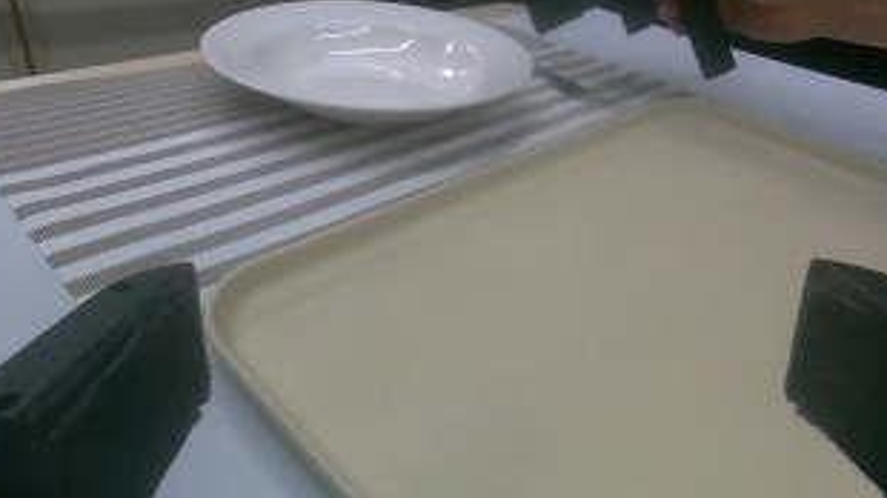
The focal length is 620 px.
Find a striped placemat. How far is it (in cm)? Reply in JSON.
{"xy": [155, 167], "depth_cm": 32.3}
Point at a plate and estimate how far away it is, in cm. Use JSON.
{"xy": [376, 64], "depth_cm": 46.1}
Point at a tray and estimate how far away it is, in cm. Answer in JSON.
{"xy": [510, 350], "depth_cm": 23.2}
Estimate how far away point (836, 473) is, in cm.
19.9
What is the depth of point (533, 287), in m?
0.26
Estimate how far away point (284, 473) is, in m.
0.18
